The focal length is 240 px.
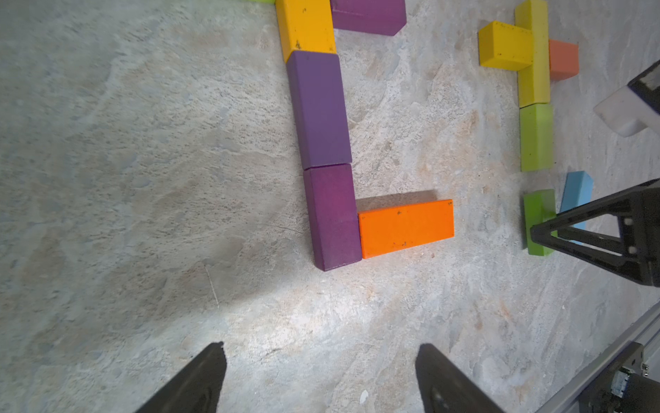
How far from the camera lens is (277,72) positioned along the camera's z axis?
140 mm

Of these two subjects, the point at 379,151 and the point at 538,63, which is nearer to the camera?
the point at 379,151

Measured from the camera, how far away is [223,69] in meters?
0.13

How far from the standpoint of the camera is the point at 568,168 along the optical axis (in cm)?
29.5

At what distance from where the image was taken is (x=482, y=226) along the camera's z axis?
0.736ft

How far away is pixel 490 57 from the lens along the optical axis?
0.21m

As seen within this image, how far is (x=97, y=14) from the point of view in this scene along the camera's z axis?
0.10 metres

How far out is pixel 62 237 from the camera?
9.8cm

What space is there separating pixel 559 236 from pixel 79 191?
0.36 metres

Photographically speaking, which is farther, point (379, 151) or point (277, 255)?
point (379, 151)

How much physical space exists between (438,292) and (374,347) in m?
0.07

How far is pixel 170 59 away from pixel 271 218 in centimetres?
8.9

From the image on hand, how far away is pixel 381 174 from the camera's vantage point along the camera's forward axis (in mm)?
173

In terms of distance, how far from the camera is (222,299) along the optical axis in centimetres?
12.5

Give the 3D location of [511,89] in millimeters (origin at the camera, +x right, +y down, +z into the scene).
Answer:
(176, -106, 242)

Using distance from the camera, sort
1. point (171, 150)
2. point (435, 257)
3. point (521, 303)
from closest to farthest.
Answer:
point (171, 150) < point (435, 257) < point (521, 303)

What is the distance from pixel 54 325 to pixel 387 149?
0.20 meters

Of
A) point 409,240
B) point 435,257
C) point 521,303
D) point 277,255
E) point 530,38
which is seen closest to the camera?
point 277,255

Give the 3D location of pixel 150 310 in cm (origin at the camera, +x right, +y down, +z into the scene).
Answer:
(-8.9, 4.8, 11.1)

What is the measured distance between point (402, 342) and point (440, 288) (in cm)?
5.4

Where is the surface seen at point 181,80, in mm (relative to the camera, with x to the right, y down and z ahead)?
(-75, -59, 119)

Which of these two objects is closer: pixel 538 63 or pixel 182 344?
pixel 182 344

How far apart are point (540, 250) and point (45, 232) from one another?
369 millimetres
